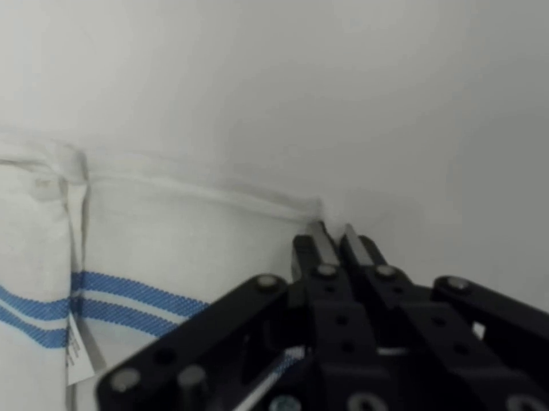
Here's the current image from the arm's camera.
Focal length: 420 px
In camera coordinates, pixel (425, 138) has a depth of 6.5 inches.
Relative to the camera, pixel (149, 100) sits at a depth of 7.6 inches.
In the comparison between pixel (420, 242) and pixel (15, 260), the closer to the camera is pixel (420, 242).
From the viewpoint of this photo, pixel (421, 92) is 6.5 inches away.
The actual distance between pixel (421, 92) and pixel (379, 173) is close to 1.3 inches.
